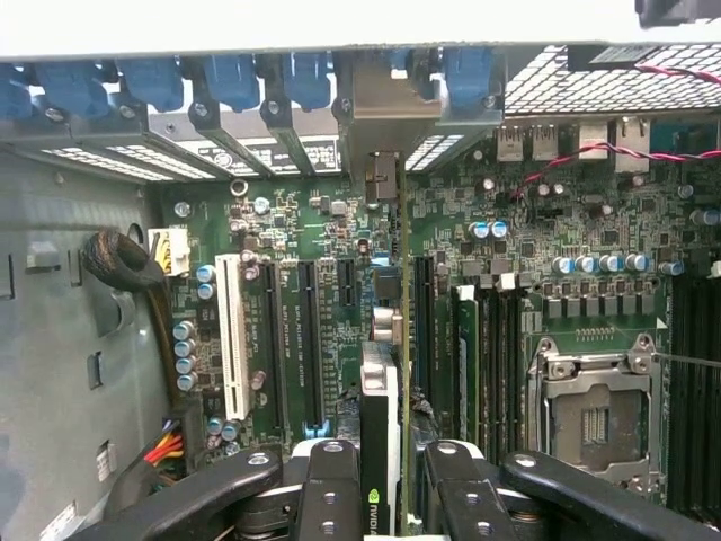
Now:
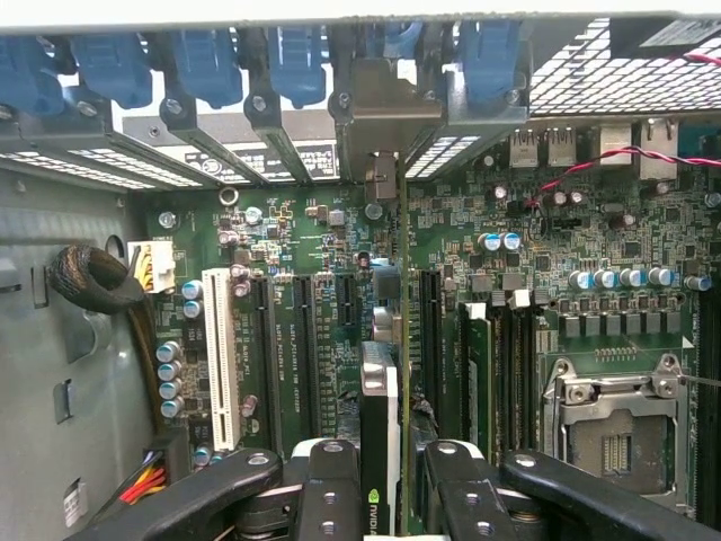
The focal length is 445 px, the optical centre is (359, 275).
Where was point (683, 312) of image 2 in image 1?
[657, 295]
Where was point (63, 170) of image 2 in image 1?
[96, 164]
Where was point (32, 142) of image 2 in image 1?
[78, 140]
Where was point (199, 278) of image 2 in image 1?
[212, 263]
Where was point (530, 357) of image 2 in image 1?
[515, 336]
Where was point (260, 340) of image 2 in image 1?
[268, 320]
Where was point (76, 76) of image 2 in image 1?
[118, 83]
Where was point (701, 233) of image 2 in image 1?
[674, 223]
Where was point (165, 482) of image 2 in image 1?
[182, 448]
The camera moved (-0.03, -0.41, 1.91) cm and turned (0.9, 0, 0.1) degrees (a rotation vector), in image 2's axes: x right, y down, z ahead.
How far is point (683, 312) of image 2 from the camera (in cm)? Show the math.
Match in image 1: (657, 295)
Lens distortion: small
Without the rotation = (657, 295) rotated by (-0.9, 0, -0.1) degrees = (657, 301)
Parallax in x = 657 - 683 = -26 px
Pixels from centre = 657 - 359 = 298 px
Depth = (focal length * move right - pixels from centre * move ahead) / parallax = (445 * (-0.03) - 298 * 1.91) / (-26) = (-13.35 - 569.18) / (-26) = -582.53 / (-26) = 22.4 cm
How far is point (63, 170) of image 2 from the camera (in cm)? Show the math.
Match in image 1: (96, 164)
Lens distortion: small
Without the rotation = (96, 164) rotated by (-0.9, 0, -0.1) degrees = (97, 172)
Parallax in x = 97 - 63 = 34 px
Pixels from centre = 97 - 359 = -262 px
Depth = (focal length * move right - pixels from centre * move ahead) / parallax = (445 * (-0.03) - (-262) * 1.91) / 34 = (-13.35 - (-500.42)) / 34 = 487.07 / 34 = 14.3 cm
